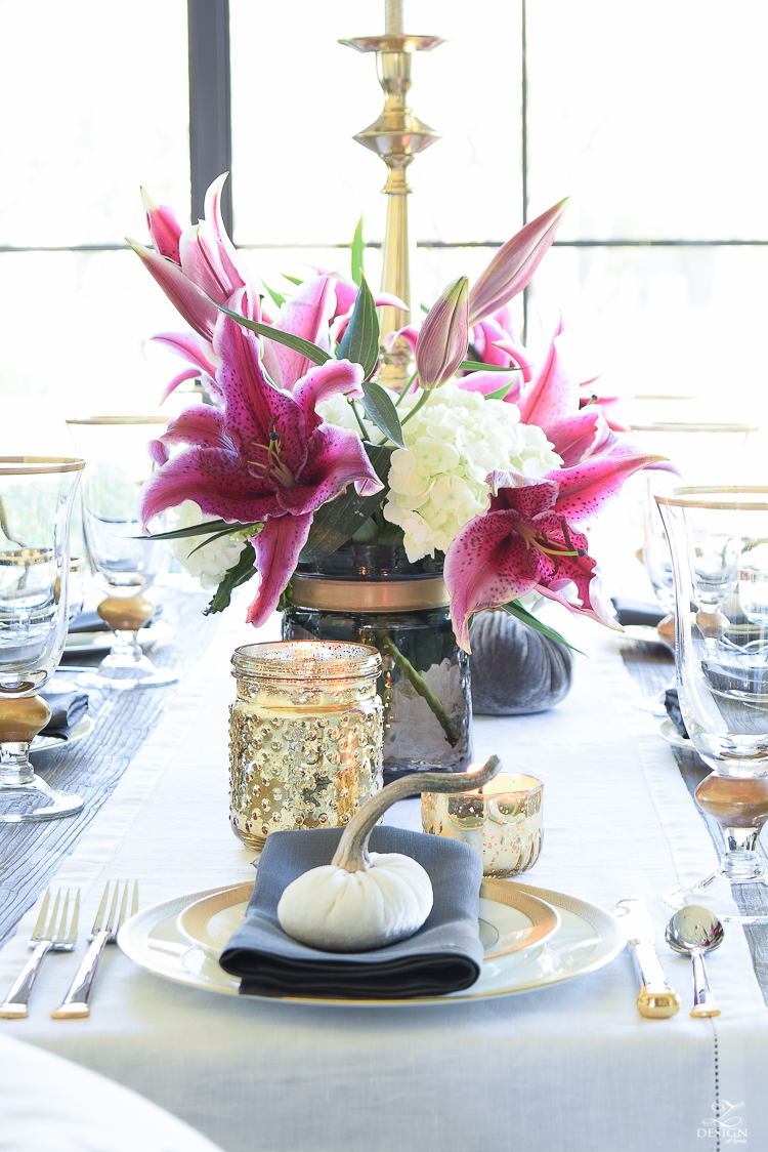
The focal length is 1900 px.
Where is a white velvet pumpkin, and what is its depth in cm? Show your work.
Location: (370, 878)
Endpoints: (310, 945), (492, 755)
Apparent size = sqrt((492 - 310)**2 + (945 - 755)**2) = 263 px
True size ~ 13.8 cm
Distance from the camera = focal length * true size / apparent size = 1900 * 13.8 / 263 = 99.7 cm
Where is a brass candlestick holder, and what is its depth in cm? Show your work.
Location: (397, 158)
Endpoints: (394, 34), (397, 389)
Apparent size = sqrt((397 - 394)**2 + (389 - 34)**2) = 355 px
True size ~ 29.1 cm
Distance from the camera = focal length * true size / apparent size = 1900 * 29.1 / 355 = 155.7 cm
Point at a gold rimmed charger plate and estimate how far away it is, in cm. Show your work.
Location: (494, 981)
Endpoints: (125, 949), (622, 949)
Apparent size = 622 - 125 = 497 px
True size ~ 26.8 cm
Distance from the camera = focal length * true size / apparent size = 1900 * 26.8 / 497 = 102.5 cm
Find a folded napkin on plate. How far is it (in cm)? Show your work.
Location: (360, 970)
Endpoints: (229, 938), (475, 915)
Apparent size = sqrt((475 - 229)**2 + (938 - 915)**2) = 247 px
True size ~ 12.9 cm
Distance from the camera = focal length * true size / apparent size = 1900 * 12.9 / 247 = 99.2 cm
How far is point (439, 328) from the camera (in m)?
1.227
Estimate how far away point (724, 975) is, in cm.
104.1
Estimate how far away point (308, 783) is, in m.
1.184
